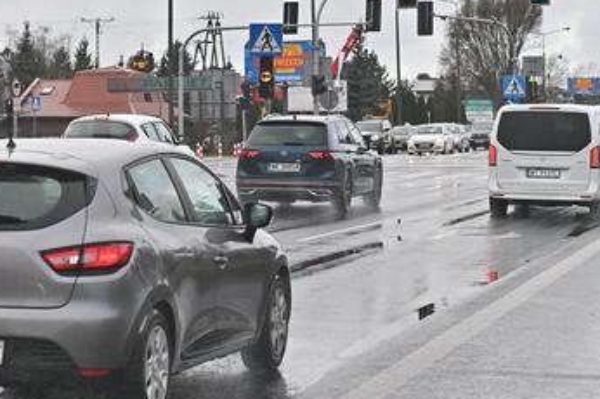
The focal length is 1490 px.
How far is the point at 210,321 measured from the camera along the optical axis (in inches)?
322

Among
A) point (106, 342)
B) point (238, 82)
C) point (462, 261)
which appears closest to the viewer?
point (106, 342)

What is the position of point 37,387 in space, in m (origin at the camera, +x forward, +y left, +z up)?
(7.84, 1.39, -0.99)

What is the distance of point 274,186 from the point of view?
1007 inches

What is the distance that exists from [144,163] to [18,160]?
82 cm

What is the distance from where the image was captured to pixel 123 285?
23.4ft

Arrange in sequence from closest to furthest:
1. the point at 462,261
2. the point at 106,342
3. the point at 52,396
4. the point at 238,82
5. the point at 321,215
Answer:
the point at 106,342 < the point at 52,396 < the point at 462,261 < the point at 321,215 < the point at 238,82

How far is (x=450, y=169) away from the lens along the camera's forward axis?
50.7 m

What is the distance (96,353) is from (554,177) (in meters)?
18.6

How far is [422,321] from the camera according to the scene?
38.6ft

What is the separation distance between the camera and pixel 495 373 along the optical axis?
9.38 metres

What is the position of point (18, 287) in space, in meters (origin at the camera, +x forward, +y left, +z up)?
(7.05, 1.34, -0.42)

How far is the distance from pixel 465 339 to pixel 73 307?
4.47 metres

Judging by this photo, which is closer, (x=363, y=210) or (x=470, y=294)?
(x=470, y=294)

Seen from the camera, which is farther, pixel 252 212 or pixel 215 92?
pixel 215 92

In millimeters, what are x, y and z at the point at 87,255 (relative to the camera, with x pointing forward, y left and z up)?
(7111, 1018, -270)

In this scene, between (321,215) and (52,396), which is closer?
(52,396)

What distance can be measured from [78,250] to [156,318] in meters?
0.59

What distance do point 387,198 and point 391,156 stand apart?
1593 inches

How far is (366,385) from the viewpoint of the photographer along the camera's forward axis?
29.1 feet

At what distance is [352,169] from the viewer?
1031 inches

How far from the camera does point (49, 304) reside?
7.03 meters

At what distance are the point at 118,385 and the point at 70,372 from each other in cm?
27
